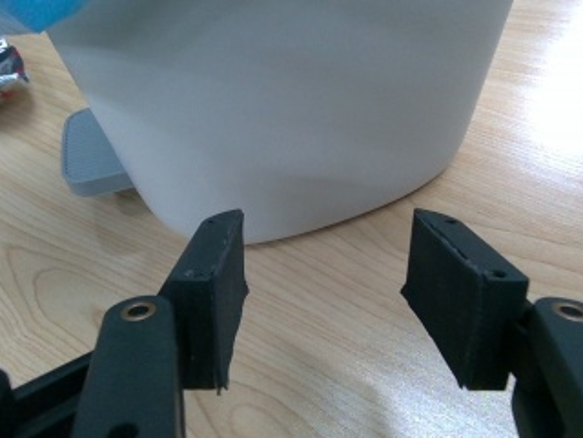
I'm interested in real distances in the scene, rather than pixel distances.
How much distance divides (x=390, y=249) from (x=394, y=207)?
26mm

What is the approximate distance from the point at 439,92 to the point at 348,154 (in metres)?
0.044

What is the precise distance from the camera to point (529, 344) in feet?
0.217

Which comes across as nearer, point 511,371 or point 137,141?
point 511,371

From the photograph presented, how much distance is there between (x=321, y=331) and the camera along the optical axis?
0.159m

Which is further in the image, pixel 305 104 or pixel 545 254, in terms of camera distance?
pixel 545 254

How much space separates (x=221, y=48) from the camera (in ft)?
0.367

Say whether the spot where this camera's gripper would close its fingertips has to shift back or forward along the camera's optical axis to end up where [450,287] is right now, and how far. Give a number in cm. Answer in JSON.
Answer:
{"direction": "back", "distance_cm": 3.2}

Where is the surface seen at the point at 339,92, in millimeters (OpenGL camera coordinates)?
(17, 43, -135)

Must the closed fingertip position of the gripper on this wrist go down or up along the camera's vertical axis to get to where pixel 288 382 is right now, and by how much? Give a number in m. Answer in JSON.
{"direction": "down", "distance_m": 0.054}

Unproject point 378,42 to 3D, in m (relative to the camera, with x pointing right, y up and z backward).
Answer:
(0.028, 0.057, -0.127)

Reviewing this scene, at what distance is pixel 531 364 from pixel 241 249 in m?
0.064

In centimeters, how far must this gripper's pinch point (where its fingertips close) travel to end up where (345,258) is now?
7.1

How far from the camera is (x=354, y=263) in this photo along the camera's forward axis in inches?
7.03

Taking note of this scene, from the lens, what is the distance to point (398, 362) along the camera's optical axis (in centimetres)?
14.8

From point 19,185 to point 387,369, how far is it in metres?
0.228

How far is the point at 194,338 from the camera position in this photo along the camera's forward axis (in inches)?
2.87

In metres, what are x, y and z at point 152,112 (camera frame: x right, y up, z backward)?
(-0.045, 0.035, -0.128)

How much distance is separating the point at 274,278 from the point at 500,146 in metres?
0.148

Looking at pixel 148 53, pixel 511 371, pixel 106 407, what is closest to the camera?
pixel 106 407

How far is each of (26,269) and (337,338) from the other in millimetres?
153

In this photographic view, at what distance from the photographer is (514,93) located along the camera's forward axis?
252mm

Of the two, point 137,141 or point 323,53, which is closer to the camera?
point 323,53

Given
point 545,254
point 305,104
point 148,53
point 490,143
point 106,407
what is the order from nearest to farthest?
point 106,407, point 148,53, point 305,104, point 545,254, point 490,143

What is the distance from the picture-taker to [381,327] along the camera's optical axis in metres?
0.158

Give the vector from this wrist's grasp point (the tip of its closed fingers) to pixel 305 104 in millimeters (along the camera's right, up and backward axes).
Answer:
(-4, 45, -22)

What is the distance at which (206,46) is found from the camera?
4.35 inches
